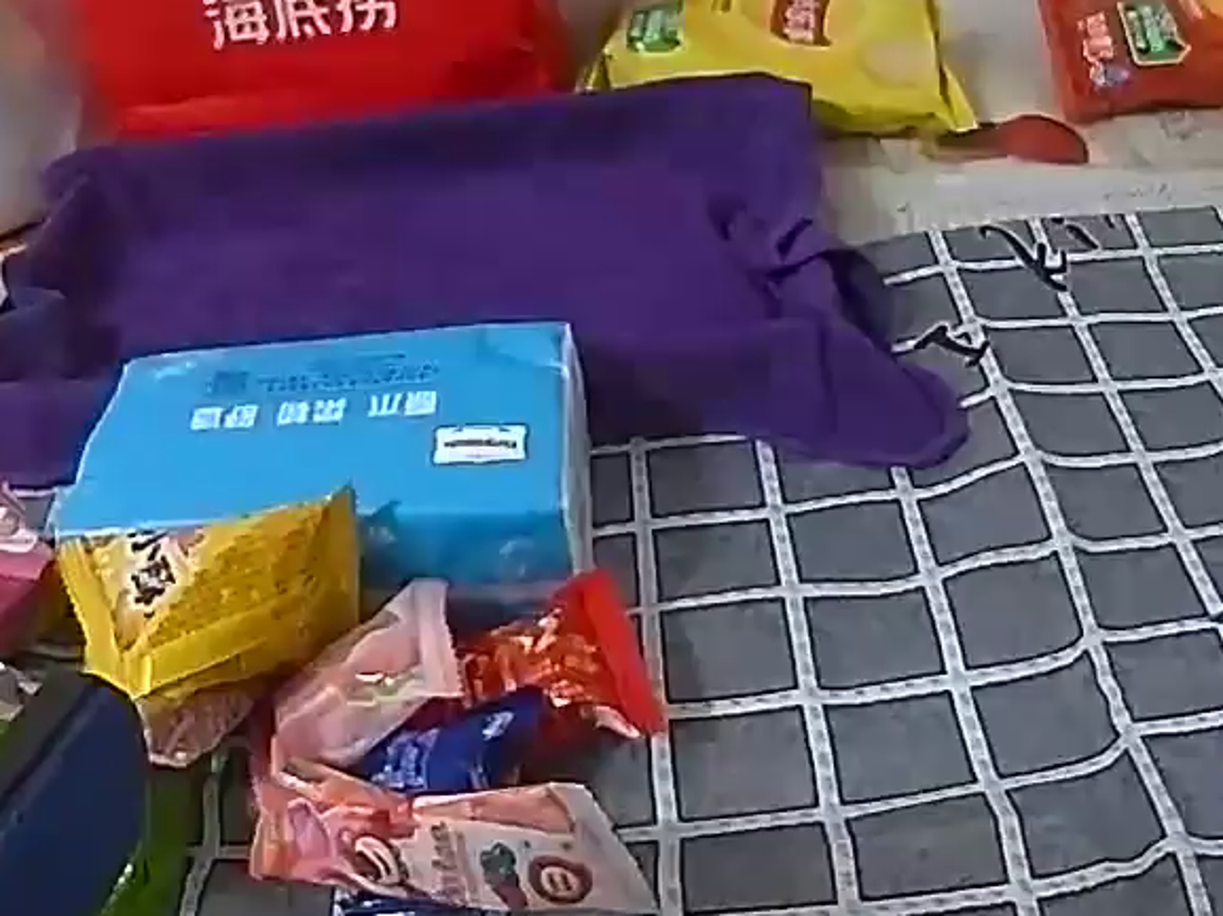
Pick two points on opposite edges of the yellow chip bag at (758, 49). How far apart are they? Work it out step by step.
Real size ≈ 16.5 cm
Opposite edges: (609, 36), (948, 66)
Apparent size = √((948 − 609)² + (66 − 36)²) = 340 px
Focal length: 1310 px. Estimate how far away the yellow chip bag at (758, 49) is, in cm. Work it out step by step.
Depth = focal length × real size ÷ apparent size = 1310 × 16.5 ÷ 340 = 63.6 cm
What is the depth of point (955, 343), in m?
0.475
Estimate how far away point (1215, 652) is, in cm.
34.3
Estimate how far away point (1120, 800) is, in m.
0.307
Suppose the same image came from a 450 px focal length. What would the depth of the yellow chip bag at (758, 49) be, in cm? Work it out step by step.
Depth = focal length × real size ÷ apparent size = 450 × 16.5 ÷ 340 = 21.8 cm
